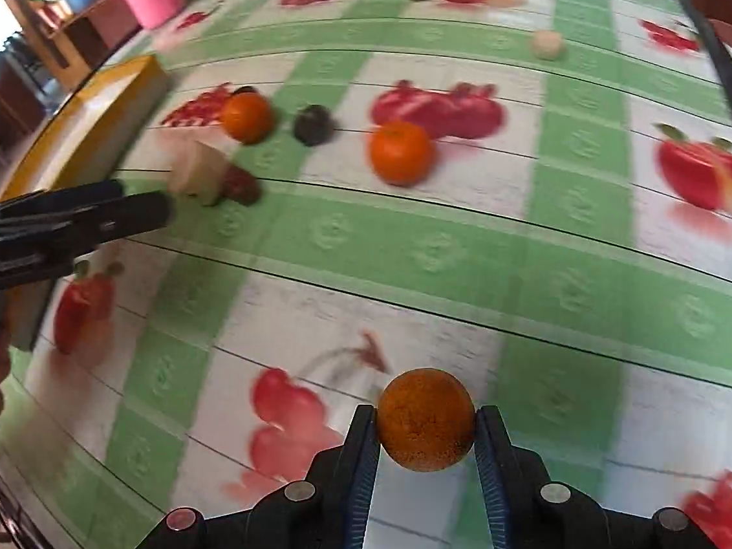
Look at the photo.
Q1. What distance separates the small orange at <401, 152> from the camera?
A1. The small orange at <401, 152> sits about 18.6 cm away.

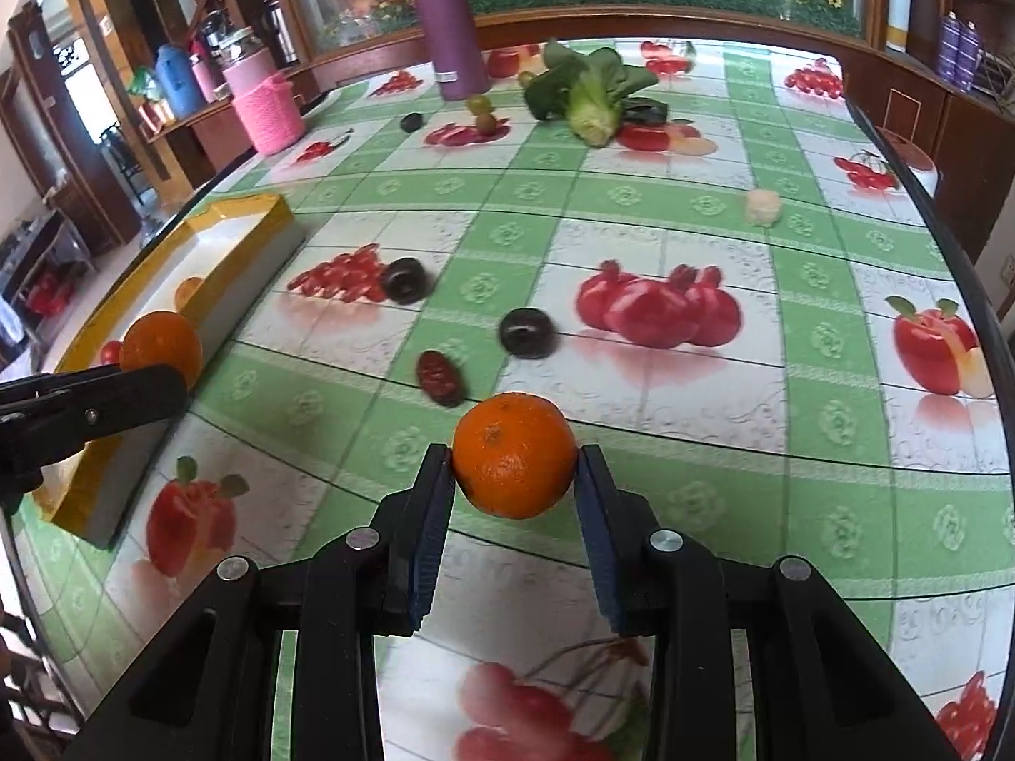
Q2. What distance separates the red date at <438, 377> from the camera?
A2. The red date at <438, 377> sits about 19.5 cm away.

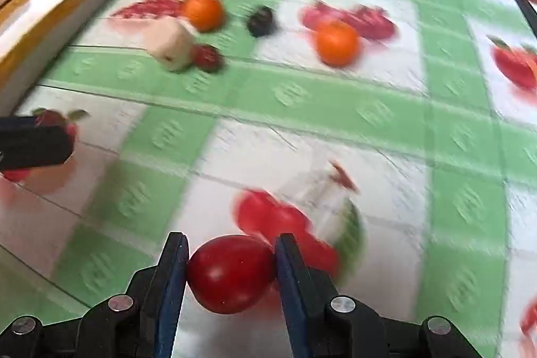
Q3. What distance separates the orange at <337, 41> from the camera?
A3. The orange at <337, 41> sits about 20.6 cm away.

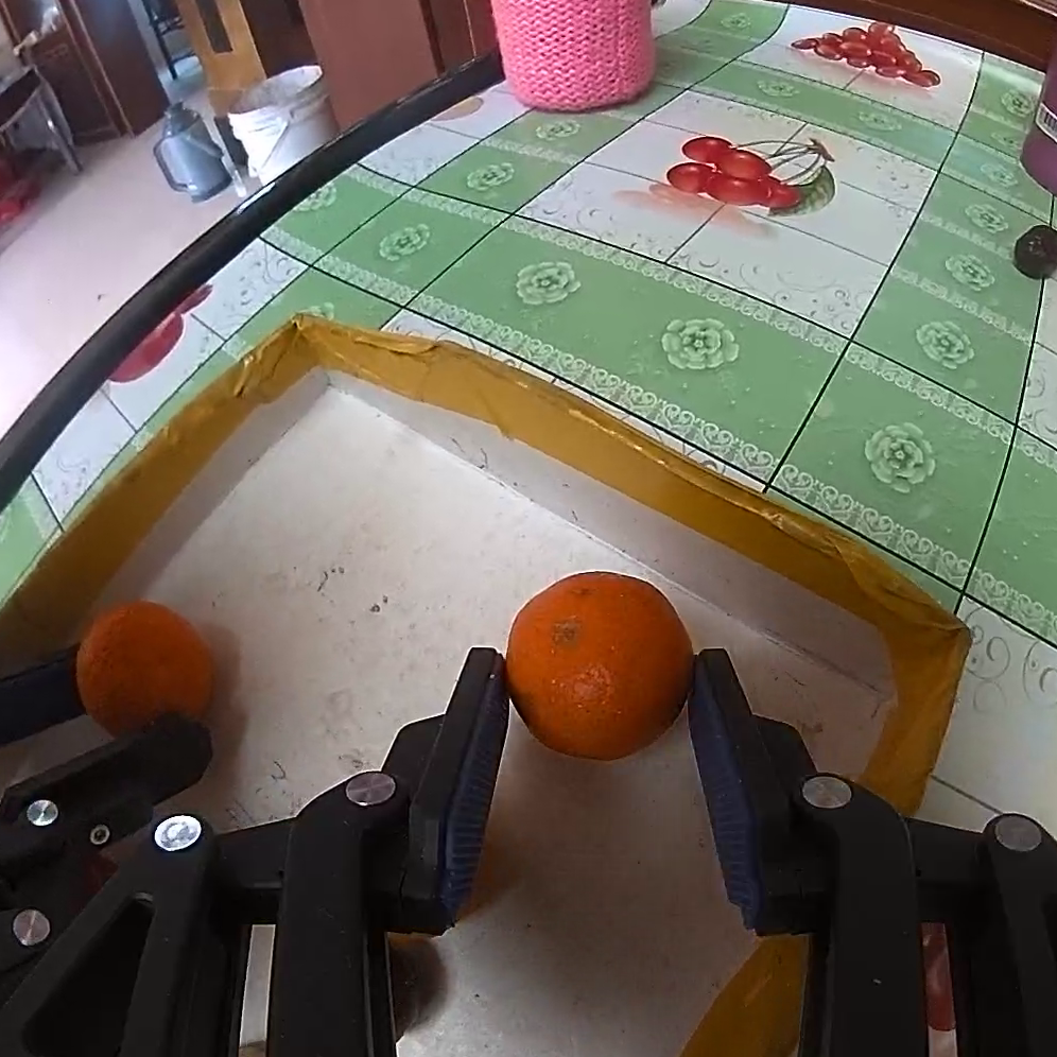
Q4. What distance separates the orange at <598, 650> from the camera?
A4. The orange at <598, 650> sits about 10.6 cm away.

